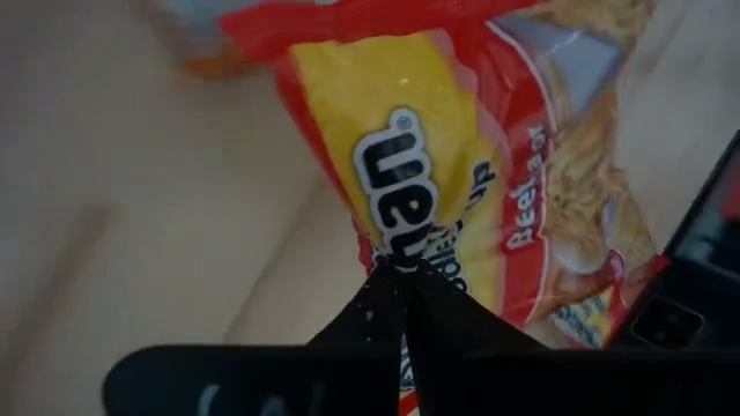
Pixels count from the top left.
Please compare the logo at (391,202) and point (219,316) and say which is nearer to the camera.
The logo at (391,202).
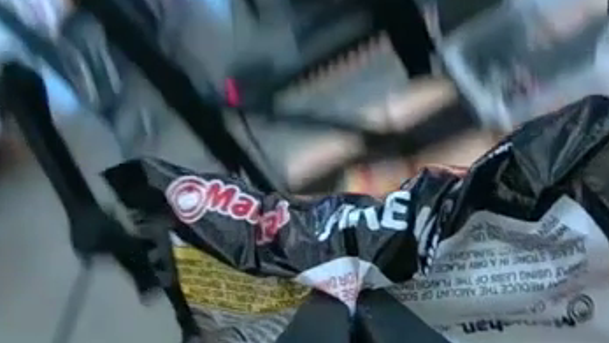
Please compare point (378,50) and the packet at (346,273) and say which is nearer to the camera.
The packet at (346,273).
